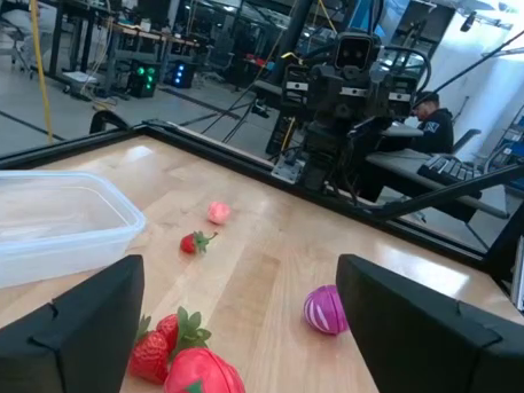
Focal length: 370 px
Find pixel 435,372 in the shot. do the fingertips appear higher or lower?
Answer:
Higher.
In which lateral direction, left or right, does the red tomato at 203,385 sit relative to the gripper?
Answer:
Left.
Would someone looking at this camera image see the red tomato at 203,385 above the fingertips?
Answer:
No.
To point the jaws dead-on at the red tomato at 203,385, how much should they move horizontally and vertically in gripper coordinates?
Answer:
Left: 1.4 centimetres, then down: 11.6 centimetres.
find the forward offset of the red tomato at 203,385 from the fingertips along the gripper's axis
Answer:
7.3 centimetres.
